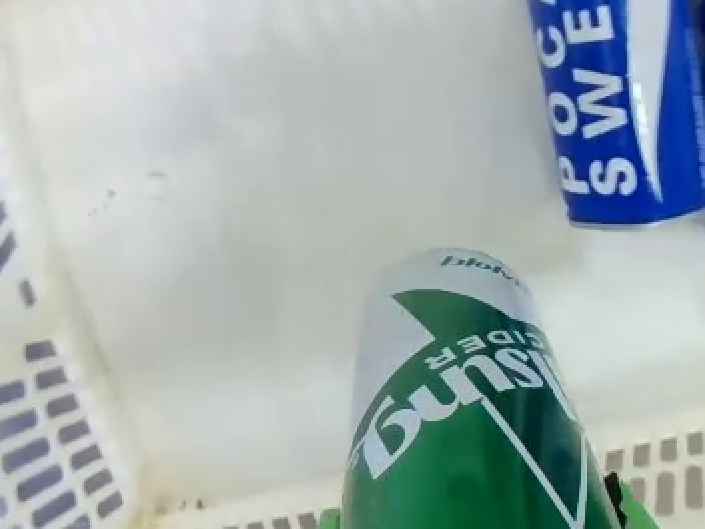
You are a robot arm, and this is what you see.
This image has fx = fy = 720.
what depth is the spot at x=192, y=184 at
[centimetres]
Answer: Approximately 27.5 cm.
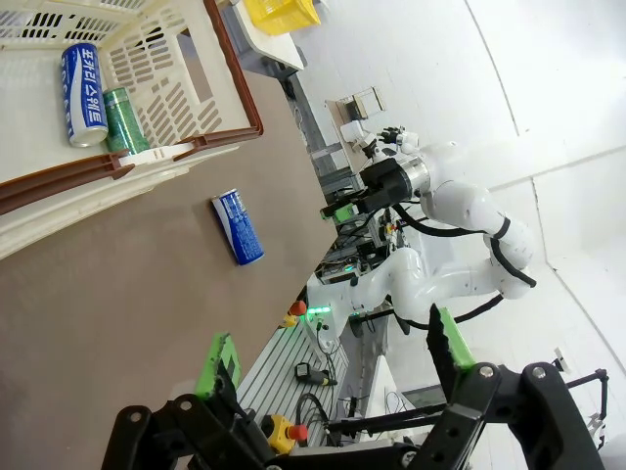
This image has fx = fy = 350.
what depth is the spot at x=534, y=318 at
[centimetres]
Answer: Approximately 342.4 cm.
